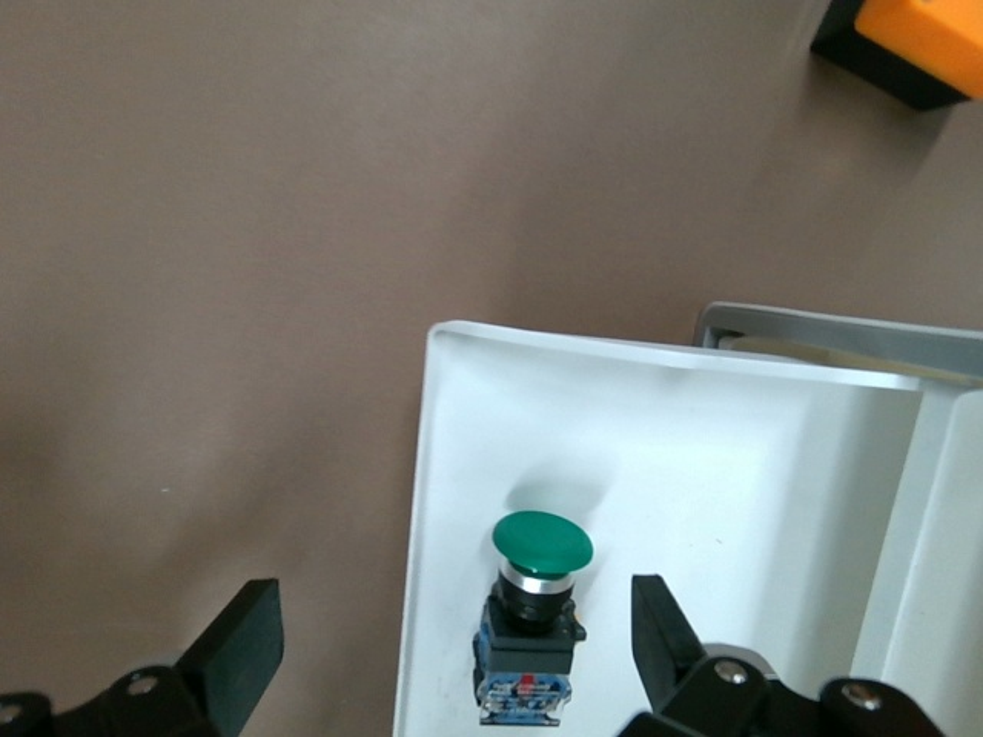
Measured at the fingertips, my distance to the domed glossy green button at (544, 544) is 2.6 in.
